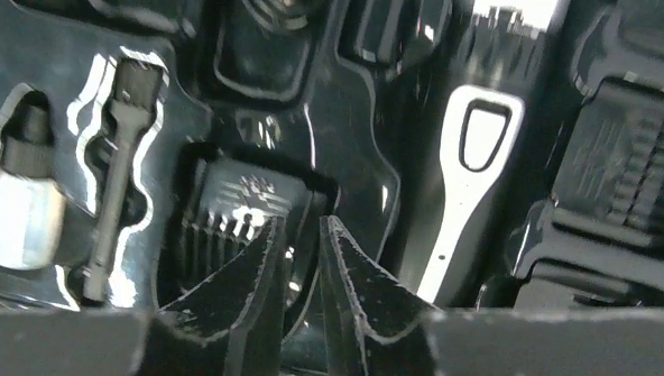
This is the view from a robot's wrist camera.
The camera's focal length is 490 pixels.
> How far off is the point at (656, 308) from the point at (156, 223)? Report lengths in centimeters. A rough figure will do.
17cm.
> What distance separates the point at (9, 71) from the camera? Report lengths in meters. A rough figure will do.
0.14m.
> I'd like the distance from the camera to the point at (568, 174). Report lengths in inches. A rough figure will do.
6in.
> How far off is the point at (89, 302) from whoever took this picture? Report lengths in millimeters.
160mm.
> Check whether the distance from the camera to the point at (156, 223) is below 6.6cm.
No.
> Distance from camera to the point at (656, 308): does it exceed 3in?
Yes.
